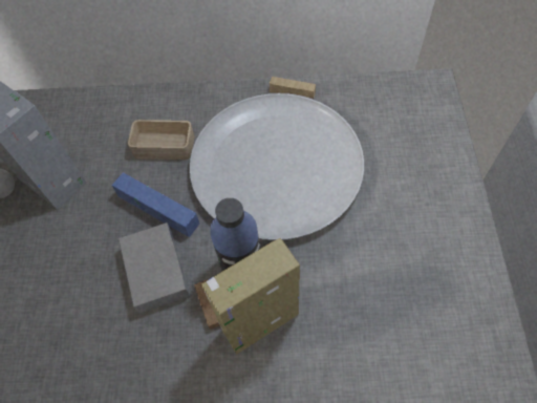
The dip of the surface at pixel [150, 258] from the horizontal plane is 0°.
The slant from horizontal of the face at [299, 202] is 0°.
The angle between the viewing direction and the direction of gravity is 29°.
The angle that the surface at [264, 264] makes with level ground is 0°.
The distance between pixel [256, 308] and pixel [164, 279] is 16.4 centimeters.
